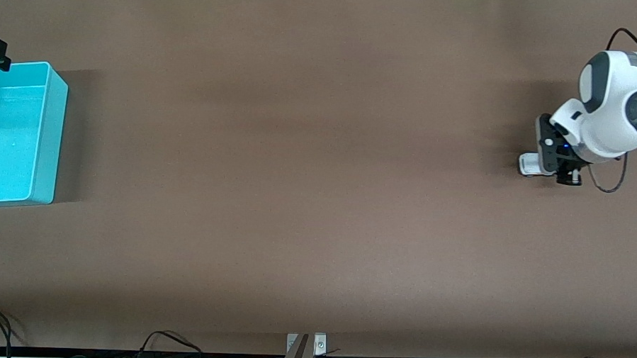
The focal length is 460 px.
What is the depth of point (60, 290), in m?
0.992
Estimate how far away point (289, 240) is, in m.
1.028
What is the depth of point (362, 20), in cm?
120.3
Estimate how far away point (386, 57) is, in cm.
117.0
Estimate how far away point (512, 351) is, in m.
0.956
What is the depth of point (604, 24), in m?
1.200
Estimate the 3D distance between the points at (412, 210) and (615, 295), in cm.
46.2
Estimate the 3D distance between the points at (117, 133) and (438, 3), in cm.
87.9
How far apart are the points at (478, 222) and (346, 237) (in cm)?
29.8
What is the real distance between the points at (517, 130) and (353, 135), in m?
0.395
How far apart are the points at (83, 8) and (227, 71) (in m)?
0.431
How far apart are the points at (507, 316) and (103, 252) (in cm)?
88.2
